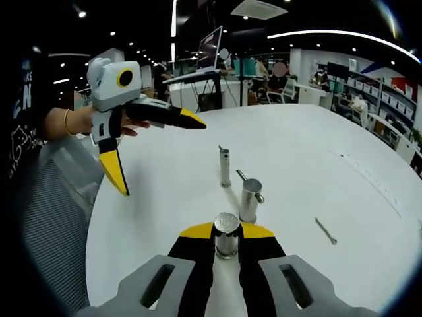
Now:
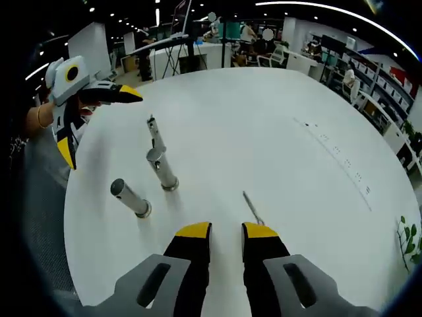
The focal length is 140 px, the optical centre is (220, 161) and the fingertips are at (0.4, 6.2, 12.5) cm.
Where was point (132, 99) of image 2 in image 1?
[193, 125]
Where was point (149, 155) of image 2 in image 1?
[245, 186]
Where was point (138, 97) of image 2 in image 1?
[201, 124]
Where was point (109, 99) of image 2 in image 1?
[163, 121]
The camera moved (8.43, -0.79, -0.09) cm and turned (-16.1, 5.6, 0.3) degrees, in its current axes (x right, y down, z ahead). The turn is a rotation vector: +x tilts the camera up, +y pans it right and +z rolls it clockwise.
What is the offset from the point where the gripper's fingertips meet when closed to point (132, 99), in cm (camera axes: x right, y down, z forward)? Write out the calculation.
Match in image 1: (193, 125)
Lens distortion: too large to triangulate
Depth ≈ 18.2 cm
Right of the camera ≈ -14.5 cm
Down from the camera ≈ -10.3 cm
Offset = (right, down, depth) - fingertips = (-14.5, -10.3, 18.2) - (0.4, 6.2, 12.5) = (-14.9, -16.5, 5.7) cm
Between the fingers? no
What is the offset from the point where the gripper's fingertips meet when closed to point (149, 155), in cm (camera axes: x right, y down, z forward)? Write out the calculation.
Match in image 1: (245, 186)
Lens distortion: too large to triangulate
Depth ≈ 13.3 cm
Right of the camera ≈ -7.4 cm
Down from the camera ≈ -0.6 cm
Offset = (right, down, depth) - fingertips = (-7.4, -0.6, 13.3) - (0.4, 6.2, 12.5) = (-7.8, -6.8, 0.8) cm
Between the fingers? no
